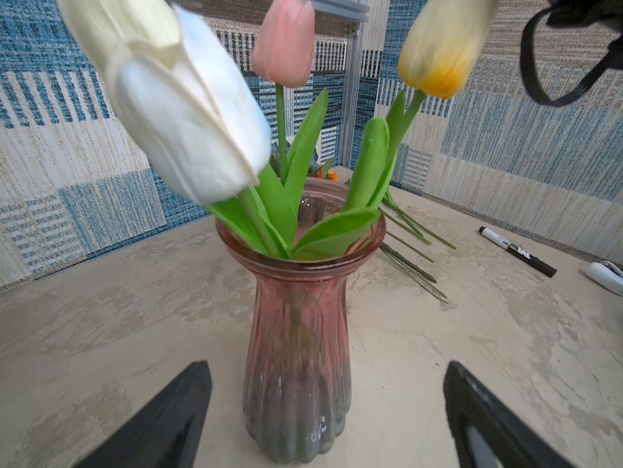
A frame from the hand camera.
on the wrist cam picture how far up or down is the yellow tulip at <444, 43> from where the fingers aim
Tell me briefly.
Should be 103 mm up.
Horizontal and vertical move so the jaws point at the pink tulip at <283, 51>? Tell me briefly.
Roughly 24 mm to the left and 104 mm up.
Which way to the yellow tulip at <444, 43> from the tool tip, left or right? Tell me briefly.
Hmm, right.
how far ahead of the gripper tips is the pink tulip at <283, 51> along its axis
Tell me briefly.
About 108 mm.
